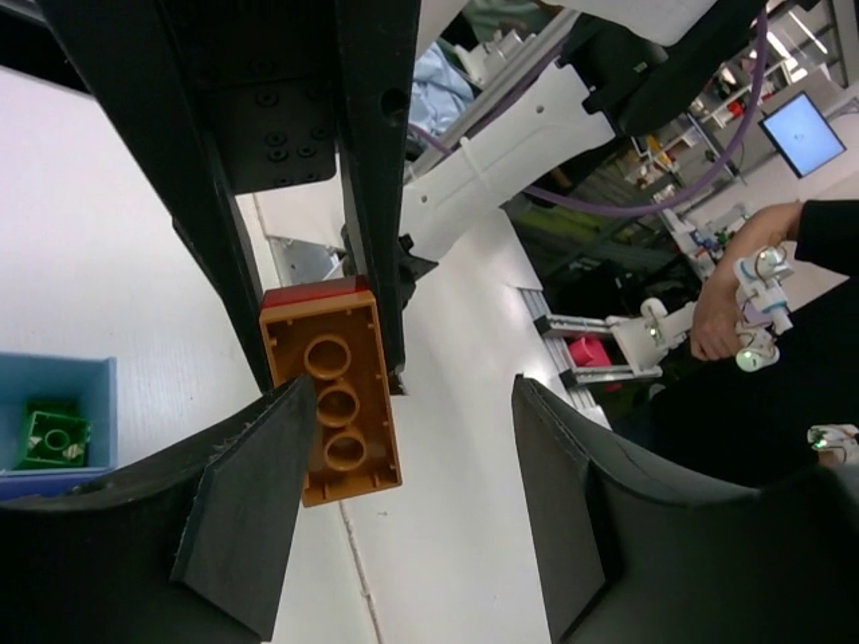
Q: Sliding the end light blue bin at (28, 376) straight sideways out of the frame, which way is the shorter trip, right or left?
A: left
Q: Which side of the frame, left or right, holds the end light blue bin at (28, 376)?
A: left
